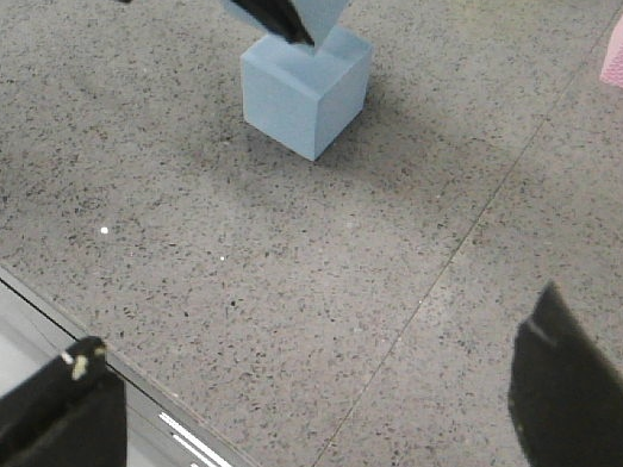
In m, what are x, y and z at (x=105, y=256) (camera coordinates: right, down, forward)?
(-0.120, 0.013, 0.342)

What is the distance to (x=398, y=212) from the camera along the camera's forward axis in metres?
0.37

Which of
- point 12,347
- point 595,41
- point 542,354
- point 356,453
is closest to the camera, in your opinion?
point 542,354

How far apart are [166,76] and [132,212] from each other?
11.8 cm

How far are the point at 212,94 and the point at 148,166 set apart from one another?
75 millimetres

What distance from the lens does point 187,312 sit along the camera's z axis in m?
0.33

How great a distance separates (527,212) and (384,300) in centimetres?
11.4

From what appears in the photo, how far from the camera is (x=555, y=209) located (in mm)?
376

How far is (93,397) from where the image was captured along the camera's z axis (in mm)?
103

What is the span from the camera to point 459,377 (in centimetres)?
31.6

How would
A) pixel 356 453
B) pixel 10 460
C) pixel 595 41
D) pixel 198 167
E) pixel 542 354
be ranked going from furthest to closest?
pixel 595 41
pixel 198 167
pixel 356 453
pixel 542 354
pixel 10 460

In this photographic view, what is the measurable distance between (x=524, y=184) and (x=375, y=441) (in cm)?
19.4

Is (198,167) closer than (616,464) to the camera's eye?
No

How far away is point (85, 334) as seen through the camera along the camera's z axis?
12.62 inches

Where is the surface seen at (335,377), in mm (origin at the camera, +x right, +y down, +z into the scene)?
(12, 75, 312)

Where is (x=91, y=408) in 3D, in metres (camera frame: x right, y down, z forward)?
(-0.038, 0.030, 0.102)

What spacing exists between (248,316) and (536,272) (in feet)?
0.56

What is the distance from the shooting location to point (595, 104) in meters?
0.43

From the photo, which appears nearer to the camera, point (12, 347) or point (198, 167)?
point (198, 167)

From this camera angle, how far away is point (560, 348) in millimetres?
101

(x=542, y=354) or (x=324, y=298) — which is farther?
(x=324, y=298)

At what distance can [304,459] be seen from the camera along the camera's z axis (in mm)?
291

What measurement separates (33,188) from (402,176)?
0.764ft
